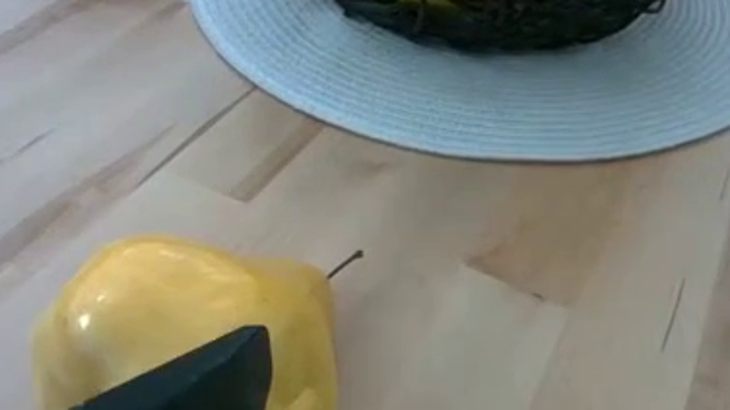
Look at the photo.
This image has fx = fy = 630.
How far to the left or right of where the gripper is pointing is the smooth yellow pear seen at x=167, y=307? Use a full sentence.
The sideways correction needed to align the end effector with the smooth yellow pear seen at x=167, y=307 is 0.077 m to the left.

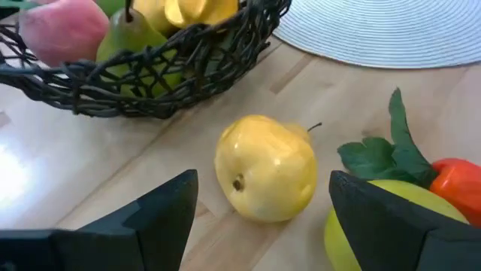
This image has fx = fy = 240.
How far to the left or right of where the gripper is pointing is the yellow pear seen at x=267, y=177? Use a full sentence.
The sideways correction needed to align the end effector with the yellow pear seen at x=267, y=177 is 0.006 m to the right.

